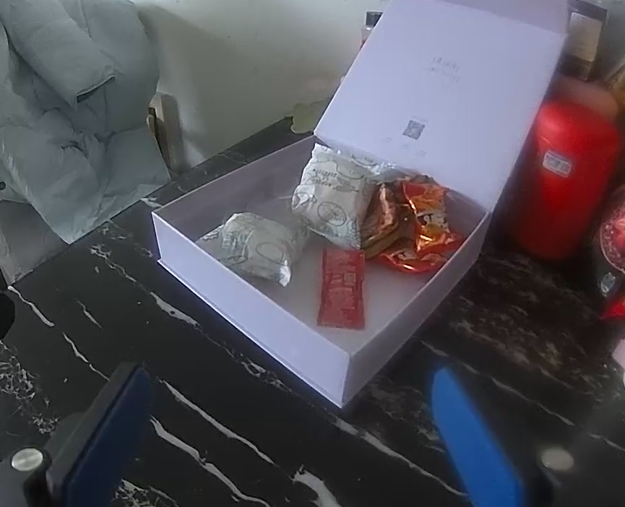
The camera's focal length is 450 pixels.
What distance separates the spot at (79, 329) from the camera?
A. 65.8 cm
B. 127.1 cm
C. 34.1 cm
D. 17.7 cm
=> C. 34.1 cm
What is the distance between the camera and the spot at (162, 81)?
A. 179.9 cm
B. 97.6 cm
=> B. 97.6 cm
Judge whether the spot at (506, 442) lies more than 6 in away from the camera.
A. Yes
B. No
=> B. No
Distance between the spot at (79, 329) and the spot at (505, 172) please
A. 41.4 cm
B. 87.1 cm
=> A. 41.4 cm
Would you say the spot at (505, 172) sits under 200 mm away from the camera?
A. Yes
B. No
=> B. No
